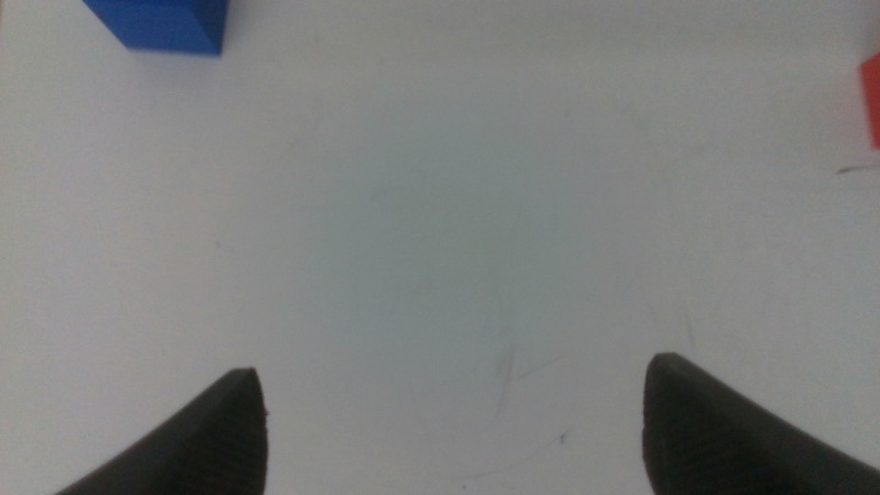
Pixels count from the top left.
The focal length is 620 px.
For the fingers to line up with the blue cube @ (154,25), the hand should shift 14 cm to the left.
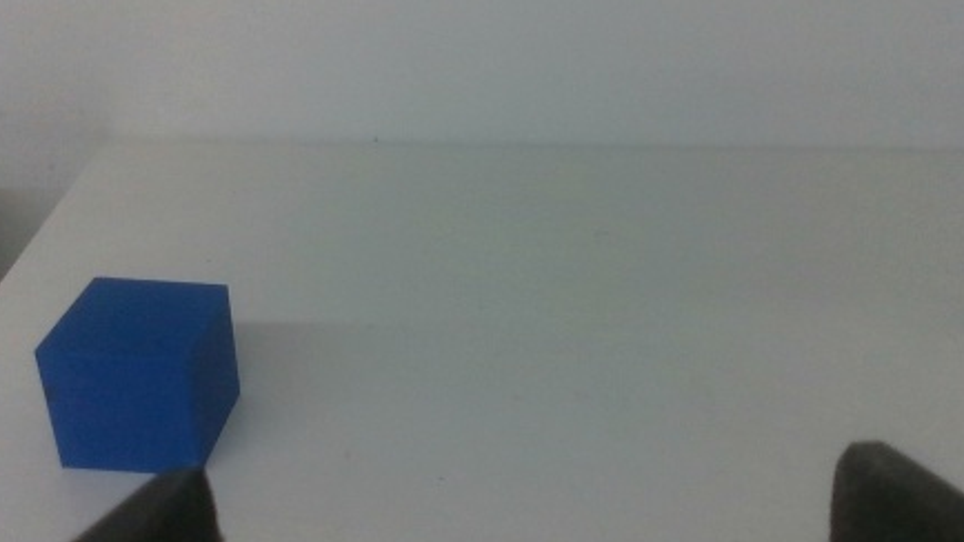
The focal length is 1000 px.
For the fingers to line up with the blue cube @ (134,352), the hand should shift 13 cm to the left.
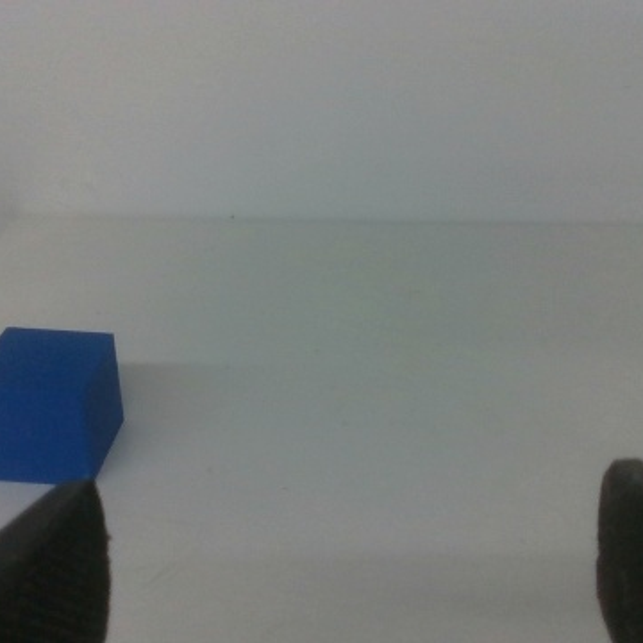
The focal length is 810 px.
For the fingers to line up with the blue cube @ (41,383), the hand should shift 13 cm to the left.
